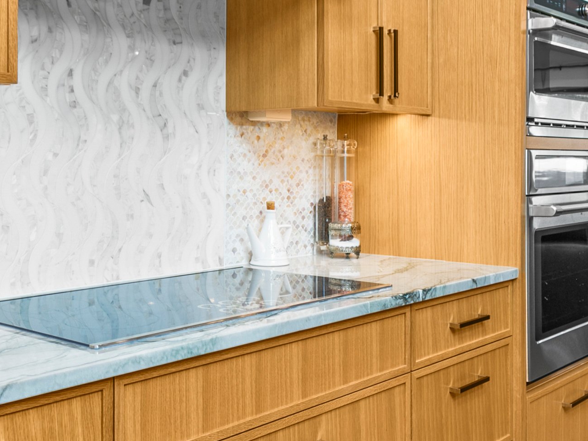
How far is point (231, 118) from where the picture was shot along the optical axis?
2.45 meters

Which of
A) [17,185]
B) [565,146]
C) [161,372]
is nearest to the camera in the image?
[161,372]

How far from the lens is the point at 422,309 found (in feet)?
6.91

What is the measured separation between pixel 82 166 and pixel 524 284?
1336 millimetres

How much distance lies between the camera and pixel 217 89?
2403 mm

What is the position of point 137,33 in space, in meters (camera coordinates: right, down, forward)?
(-0.41, -0.49, 2.17)

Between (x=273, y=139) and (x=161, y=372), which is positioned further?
(x=273, y=139)

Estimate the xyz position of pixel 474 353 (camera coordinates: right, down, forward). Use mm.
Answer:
(491, 365, 2335)

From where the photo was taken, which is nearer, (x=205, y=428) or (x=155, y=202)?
(x=205, y=428)

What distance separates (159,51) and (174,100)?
0.14 metres

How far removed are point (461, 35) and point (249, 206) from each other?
830mm

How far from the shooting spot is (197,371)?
149cm

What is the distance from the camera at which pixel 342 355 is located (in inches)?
72.5

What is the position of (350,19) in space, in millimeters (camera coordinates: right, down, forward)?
(154, -556, 2346)

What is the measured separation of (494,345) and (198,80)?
1.13 metres

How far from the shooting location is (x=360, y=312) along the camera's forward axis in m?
1.85

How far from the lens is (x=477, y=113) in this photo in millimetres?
2581

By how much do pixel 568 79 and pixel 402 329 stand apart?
1181 mm

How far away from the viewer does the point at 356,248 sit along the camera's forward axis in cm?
264

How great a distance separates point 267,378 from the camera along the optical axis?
164 centimetres

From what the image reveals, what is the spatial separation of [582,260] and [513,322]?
1.59 feet

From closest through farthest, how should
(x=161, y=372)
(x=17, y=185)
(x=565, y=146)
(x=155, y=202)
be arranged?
1. (x=161, y=372)
2. (x=17, y=185)
3. (x=155, y=202)
4. (x=565, y=146)

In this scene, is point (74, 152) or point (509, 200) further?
point (509, 200)
